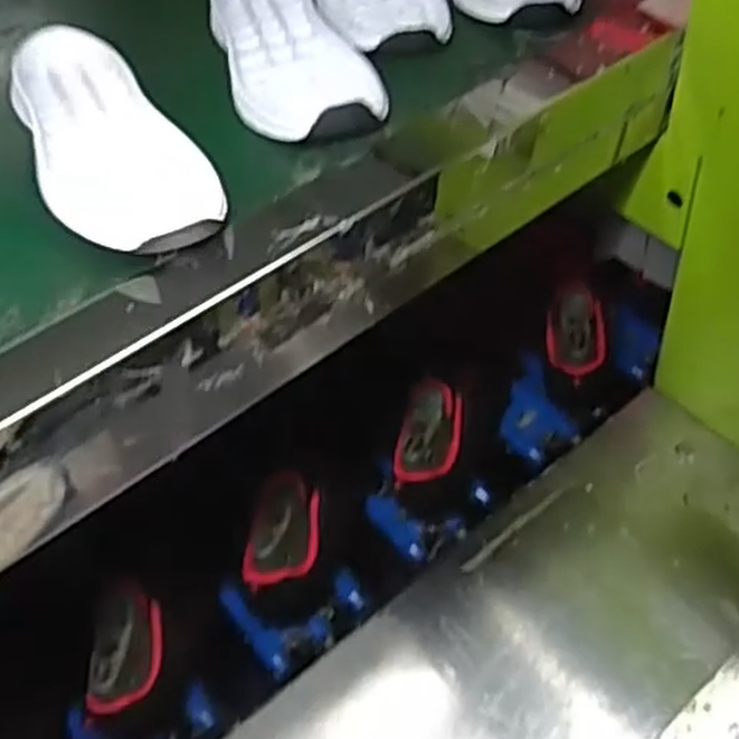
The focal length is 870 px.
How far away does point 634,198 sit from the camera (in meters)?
0.648

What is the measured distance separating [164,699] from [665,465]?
431mm

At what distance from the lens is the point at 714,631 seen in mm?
625

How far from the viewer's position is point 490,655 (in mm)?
636

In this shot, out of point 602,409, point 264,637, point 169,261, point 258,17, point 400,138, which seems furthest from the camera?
point 602,409

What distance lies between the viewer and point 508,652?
636mm

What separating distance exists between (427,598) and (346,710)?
99 millimetres

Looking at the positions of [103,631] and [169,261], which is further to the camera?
[103,631]

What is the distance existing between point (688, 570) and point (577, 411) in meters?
0.189

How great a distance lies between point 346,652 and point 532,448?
0.247 metres

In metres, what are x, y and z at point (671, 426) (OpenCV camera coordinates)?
(0.259, 0.049, 0.735)

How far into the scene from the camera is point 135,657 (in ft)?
2.072

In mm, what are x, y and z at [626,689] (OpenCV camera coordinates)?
(183, 226, 618)

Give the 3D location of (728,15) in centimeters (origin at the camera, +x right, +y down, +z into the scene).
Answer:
(21.4, -21.2, 49.9)

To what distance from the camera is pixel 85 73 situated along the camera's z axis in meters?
0.535

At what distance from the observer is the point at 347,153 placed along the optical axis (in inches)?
19.27

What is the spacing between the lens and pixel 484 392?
2.579 ft

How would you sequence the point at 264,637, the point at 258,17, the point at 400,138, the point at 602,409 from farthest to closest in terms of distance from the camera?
the point at 602,409
the point at 264,637
the point at 258,17
the point at 400,138

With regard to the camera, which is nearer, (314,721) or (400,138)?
(400,138)

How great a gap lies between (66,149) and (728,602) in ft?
1.777

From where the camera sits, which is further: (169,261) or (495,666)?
(495,666)

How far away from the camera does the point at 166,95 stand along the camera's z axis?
886mm

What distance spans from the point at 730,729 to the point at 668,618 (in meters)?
0.083
